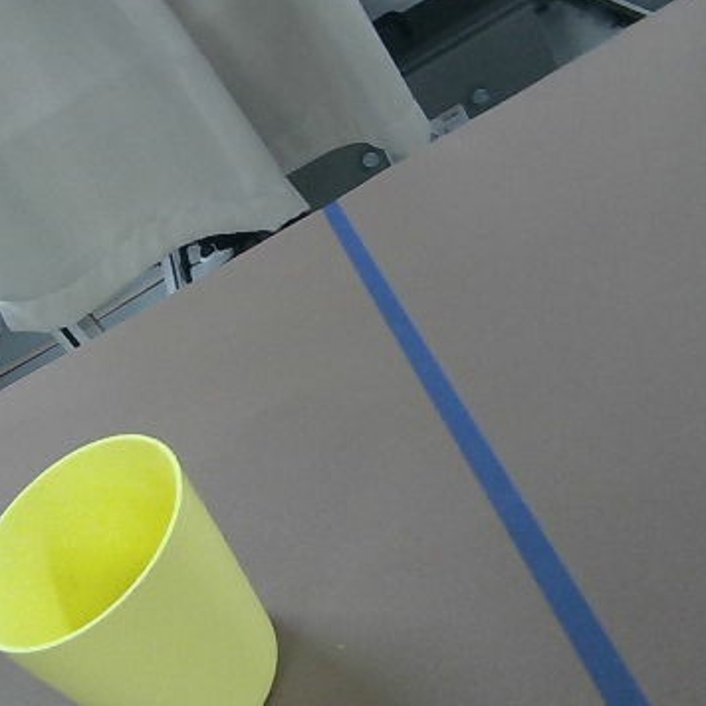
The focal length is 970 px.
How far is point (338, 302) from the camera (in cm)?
47.0
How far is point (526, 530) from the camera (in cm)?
31.7
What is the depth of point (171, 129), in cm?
75.5
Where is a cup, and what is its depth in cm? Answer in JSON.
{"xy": [121, 536], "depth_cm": 35.1}
